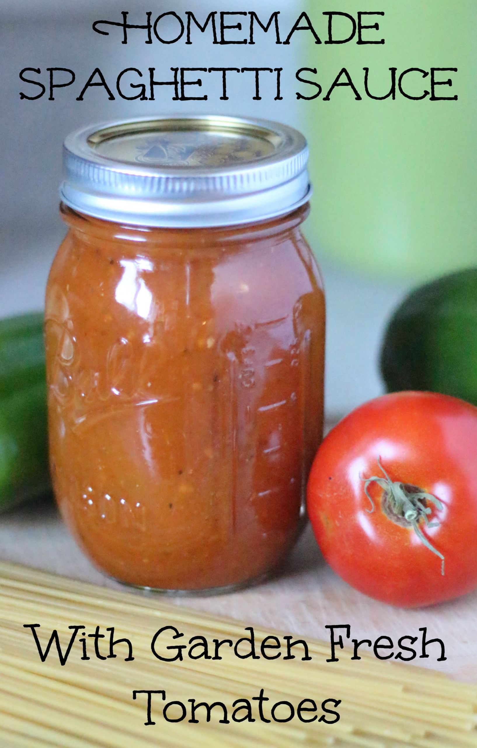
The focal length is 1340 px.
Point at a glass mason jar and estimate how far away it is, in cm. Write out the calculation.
Location: (184, 349)
Endpoints: (184, 589), (188, 117)
Apparent size = √((188 - 184)² + (589 - 117)²) = 472 px
Physical size ≈ 13.9 cm
Depth = focal length × physical size / apparent size = 1340 × 13.9 / 472 = 39.5 cm
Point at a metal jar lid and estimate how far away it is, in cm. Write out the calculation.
Location: (186, 171)
Endpoints: (65, 171), (305, 169)
Apparent size = √((305 - 65)² + (171 - 169)²) = 240 px
Physical size ≈ 6.9 cm
Depth = focal length × physical size / apparent size = 1340 × 6.9 / 240 = 38.5 cm
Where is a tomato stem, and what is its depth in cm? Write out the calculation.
Location: (405, 505)
Endpoints: (377, 476), (442, 575)
Apparent size = √((442 - 377)² + (575 - 476)²) = 118 px
Physical size ≈ 3.4 cm
Depth = focal length × physical size / apparent size = 1340 × 3.4 / 118 = 38.6 cm
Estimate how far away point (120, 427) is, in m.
0.395
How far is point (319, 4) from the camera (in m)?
0.482
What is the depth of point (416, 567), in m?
0.391
